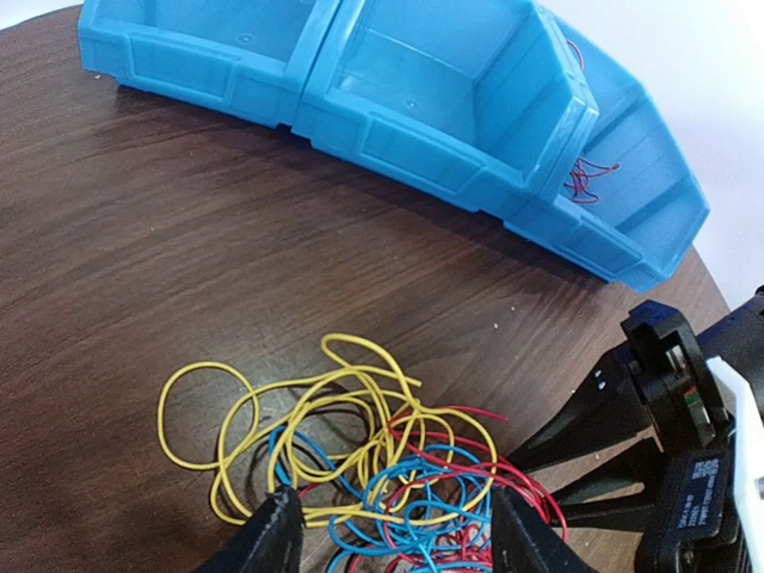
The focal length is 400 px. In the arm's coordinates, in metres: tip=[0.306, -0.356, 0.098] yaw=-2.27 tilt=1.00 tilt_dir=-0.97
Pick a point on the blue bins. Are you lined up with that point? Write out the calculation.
Blue bins: pixel (454, 108)
Where the gripper would land if lowered straight down: (325, 505)
Error right in the image: about 0.087 m
Error up in the image: about 0.320 m
Image right, in the arm's axes = (cos(yaw), sin(yaw)) = (cos(-2.27), sin(-2.27)) = (-0.644, -0.765)
Image up, in the arm's axes = (-sin(yaw), cos(yaw)) = (0.765, -0.644)
Move = error right * image right + error up * image up = 0.087 * (-0.644, -0.765) + 0.320 * (0.765, -0.644) = (0.189, -0.273) m
Target = tip + move = (0.306, -0.356) + (0.189, -0.273) = (0.495, -0.629) m
Length of the move = sqrt(0.189^2 + (-0.273)^2) = 0.332 m
Lined up (within 0.02 m)? 0.332 >= 0.02, so no
